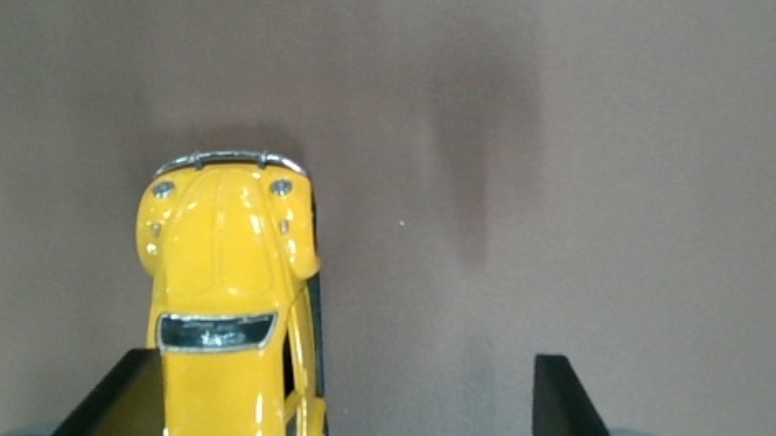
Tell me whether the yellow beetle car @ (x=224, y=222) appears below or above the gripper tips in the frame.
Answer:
Above
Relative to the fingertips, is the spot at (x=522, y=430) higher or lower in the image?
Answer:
Lower
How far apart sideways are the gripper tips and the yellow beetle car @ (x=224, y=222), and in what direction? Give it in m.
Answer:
Left 0.031m
